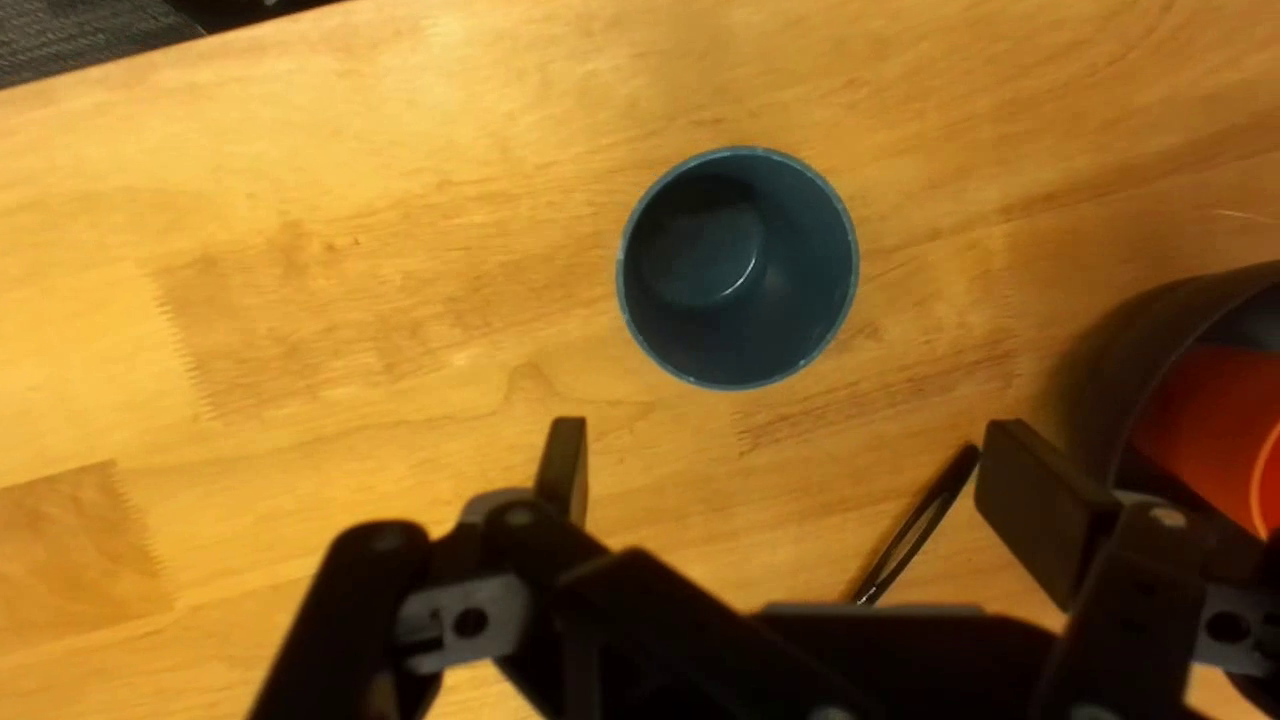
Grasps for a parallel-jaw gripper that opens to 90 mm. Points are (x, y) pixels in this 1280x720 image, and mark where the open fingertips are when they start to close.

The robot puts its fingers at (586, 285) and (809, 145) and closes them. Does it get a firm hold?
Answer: Yes

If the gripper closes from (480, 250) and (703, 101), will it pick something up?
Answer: No

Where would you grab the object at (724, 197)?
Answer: [[588, 242], [836, 183]]

